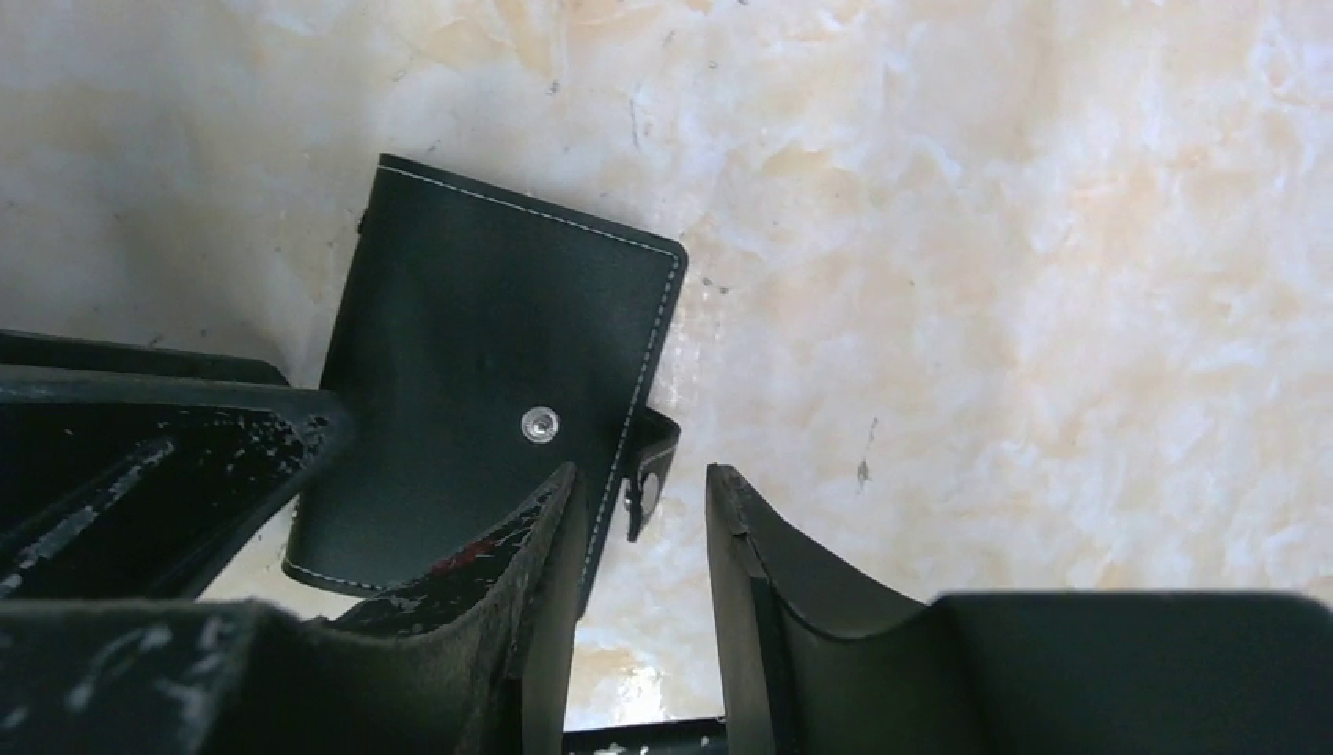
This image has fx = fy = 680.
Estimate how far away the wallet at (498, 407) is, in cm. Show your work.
Physical size ≈ 9.2 cm
Opposite edges: (326, 364), (674, 452)
Size in pixels = sqrt((674 - 326)^2 + (452 - 364)^2) = 359 px
Depth = focal length * physical size / size in pixels = 680 * 9.2 / 359 = 17.4 cm
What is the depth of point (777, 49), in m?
0.18
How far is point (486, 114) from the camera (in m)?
0.17
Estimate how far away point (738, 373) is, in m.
0.20
